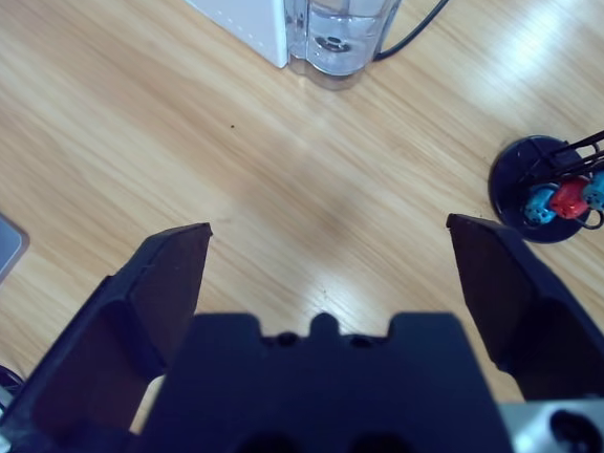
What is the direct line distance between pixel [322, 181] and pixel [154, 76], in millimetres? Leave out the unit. 191
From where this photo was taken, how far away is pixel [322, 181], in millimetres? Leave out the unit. 307
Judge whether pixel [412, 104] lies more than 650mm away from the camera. No.
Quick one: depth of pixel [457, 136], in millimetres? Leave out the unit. 313
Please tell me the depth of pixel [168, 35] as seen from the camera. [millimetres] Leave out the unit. 321
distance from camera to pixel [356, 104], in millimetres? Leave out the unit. 316
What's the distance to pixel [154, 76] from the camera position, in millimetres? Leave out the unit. 316
